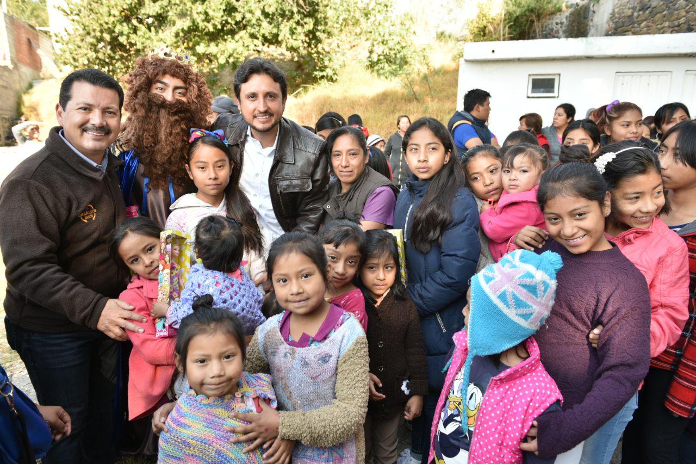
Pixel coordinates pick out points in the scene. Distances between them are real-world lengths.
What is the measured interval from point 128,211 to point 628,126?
4.45m

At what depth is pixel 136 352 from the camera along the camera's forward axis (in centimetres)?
234

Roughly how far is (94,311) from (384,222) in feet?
5.52

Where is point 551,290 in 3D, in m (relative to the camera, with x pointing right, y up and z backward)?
(0.76, -0.22, -1.67)

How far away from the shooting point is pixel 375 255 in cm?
240

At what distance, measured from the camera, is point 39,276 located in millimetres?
2125

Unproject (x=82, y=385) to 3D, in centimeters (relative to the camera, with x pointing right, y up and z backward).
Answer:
(-139, -81, -238)

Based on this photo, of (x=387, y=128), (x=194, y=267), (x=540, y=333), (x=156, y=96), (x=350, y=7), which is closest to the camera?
(x=540, y=333)

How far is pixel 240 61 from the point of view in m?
15.0

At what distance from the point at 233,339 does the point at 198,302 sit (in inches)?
12.0

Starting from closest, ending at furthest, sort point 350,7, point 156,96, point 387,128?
point 156,96 < point 387,128 < point 350,7

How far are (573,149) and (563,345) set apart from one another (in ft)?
7.05

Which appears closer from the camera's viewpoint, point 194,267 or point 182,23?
point 194,267

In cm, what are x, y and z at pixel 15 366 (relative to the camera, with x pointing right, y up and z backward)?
(-316, -128, -429)

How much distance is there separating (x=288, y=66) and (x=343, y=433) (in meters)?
17.0

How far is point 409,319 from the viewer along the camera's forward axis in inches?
95.6

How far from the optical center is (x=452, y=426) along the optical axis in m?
1.94

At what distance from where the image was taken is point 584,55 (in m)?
10.4

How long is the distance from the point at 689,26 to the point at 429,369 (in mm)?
13361

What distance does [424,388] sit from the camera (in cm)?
240

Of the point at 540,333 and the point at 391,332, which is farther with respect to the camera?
the point at 391,332

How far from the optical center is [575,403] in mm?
1789

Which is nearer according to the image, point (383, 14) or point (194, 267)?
point (194, 267)
